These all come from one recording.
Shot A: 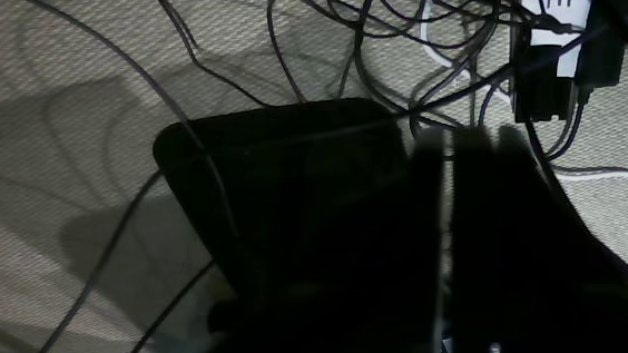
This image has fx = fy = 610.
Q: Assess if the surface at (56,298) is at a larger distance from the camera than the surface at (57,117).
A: yes
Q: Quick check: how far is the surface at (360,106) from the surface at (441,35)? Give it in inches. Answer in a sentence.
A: The Euclidean distance from the surface at (360,106) to the surface at (441,35) measures 4.5 in.
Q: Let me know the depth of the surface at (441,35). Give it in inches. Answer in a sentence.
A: In this image, the depth of the surface at (441,35) is roughly 22.5 in.
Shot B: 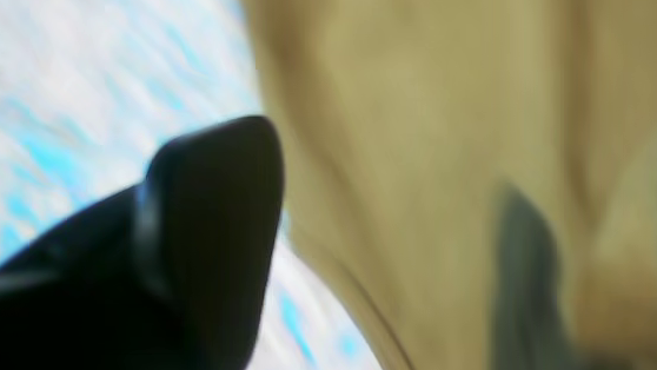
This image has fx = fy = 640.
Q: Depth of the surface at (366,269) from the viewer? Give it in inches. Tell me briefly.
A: The depth of the surface at (366,269) is 9.1 in.
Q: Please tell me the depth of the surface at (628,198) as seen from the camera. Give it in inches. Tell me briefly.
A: The depth of the surface at (628,198) is 6.7 in.
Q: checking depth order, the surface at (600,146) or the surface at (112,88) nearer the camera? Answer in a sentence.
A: Of the surface at (600,146) and the surface at (112,88), the shallower in depth is the surface at (600,146).
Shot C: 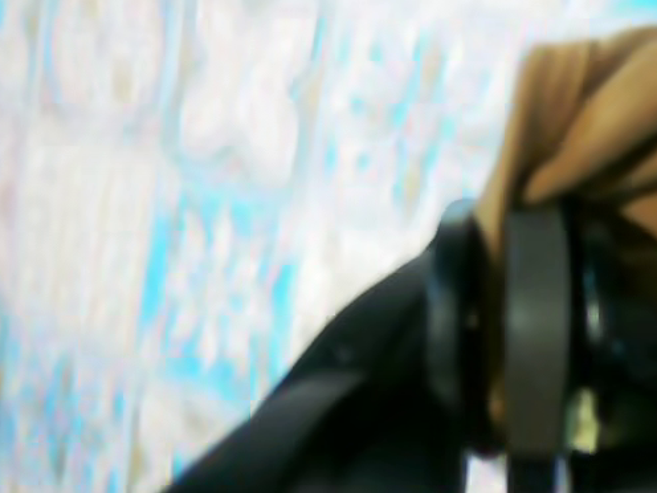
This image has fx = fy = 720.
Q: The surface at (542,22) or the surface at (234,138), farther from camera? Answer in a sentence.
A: Of the surface at (542,22) and the surface at (234,138), the more remote from the camera is the surface at (234,138).
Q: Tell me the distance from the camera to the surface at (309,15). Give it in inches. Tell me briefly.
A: The surface at (309,15) is at a depth of 12.4 in.
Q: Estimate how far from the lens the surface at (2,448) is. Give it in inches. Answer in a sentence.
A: Relative to the camera, the surface at (2,448) sits at a depth of 17.7 in.
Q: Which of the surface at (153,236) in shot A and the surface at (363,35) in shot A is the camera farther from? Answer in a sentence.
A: Out of the surface at (153,236) in shot A and the surface at (363,35) in shot A, the one further from the camera is the surface at (153,236) in shot A.
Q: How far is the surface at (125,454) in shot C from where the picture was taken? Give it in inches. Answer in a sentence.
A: Measured from the camera, the surface at (125,454) in shot C is 15.2 in away.
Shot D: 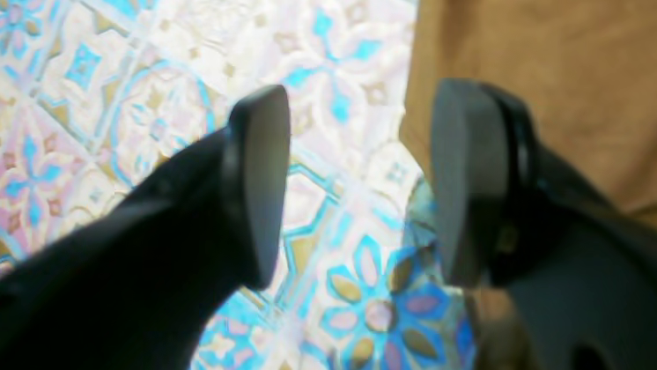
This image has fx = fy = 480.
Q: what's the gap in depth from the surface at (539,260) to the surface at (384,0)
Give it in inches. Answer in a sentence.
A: The additional distance from the camera to the surface at (384,0), beyond the surface at (539,260), is 6.2 in.
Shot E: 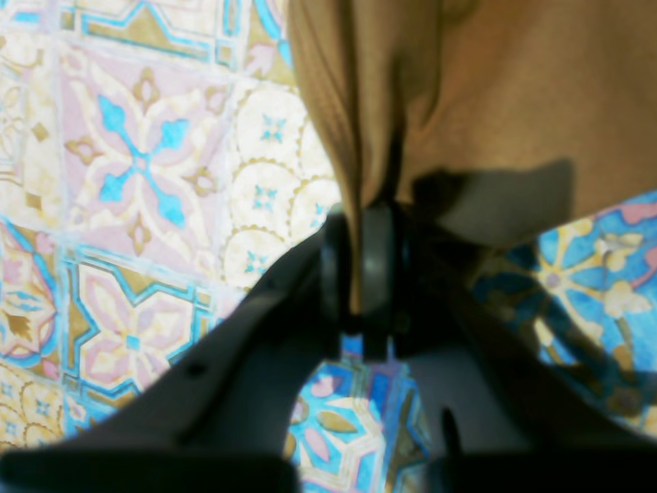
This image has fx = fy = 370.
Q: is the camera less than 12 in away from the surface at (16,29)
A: yes
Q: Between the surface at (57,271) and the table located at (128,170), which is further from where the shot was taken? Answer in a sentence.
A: From the camera's viewpoint, the farther of the table located at (128,170) and the surface at (57,271) is the surface at (57,271).
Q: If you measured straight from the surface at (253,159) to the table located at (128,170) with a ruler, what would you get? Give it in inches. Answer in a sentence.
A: The table located at (128,170) lies at a distance from the surface at (253,159) of about 2.5 in.
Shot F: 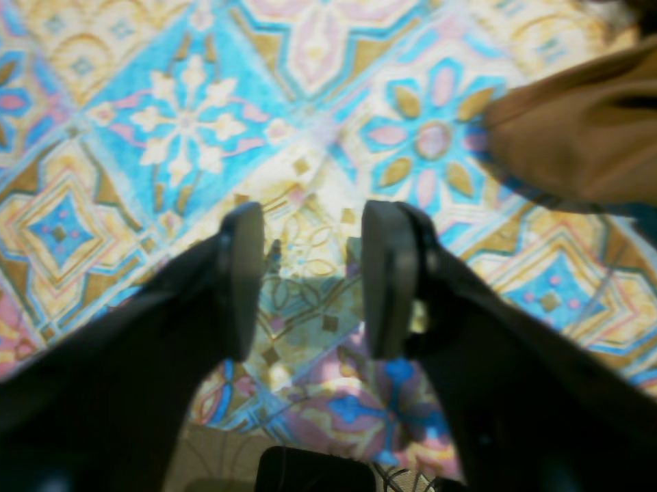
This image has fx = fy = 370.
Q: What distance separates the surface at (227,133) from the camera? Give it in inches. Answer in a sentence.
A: The photo places the surface at (227,133) at a depth of 7.3 in.
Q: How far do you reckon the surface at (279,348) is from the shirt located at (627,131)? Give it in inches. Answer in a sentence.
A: Taking depth into account, the surface at (279,348) and the shirt located at (627,131) are 6.7 in apart.
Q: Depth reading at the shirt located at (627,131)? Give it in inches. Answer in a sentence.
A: The camera sees the shirt located at (627,131) at a depth of 5.5 in.
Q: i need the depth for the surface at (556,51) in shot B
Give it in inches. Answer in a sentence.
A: The photo places the surface at (556,51) in shot B at a depth of 7.4 in.
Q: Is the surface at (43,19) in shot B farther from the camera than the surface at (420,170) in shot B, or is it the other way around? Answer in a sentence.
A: As for the surface at (43,19) in shot B and the surface at (420,170) in shot B, the farther away is the surface at (43,19) in shot B.
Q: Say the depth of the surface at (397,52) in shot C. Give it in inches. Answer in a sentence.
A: The distance between the camera and the surface at (397,52) in shot C comes out to 11.3 in.
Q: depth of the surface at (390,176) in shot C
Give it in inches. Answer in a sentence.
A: From the lens, the surface at (390,176) in shot C is about 11.3 in away.
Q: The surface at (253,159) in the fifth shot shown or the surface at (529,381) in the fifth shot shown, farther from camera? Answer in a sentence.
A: Of the pair the surface at (253,159) in the fifth shot shown and the surface at (529,381) in the fifth shot shown, the one farther out is the surface at (253,159) in the fifth shot shown.
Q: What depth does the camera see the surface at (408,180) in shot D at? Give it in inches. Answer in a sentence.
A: The z-distance from the camera to the surface at (408,180) in shot D is 9.1 in.
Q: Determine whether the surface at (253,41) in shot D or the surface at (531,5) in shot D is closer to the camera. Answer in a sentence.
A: Comparing how far the surface at (253,41) in shot D and the surface at (531,5) in shot D are from the camera, the nearer is the surface at (531,5) in shot D.
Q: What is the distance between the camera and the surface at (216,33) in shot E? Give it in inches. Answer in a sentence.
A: The range from the camera to the surface at (216,33) in shot E is 6.0 in.
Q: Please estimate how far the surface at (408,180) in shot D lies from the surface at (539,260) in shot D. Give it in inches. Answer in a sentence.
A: The surface at (539,260) in shot D lies at a distance from the surface at (408,180) in shot D of about 5.9 in.
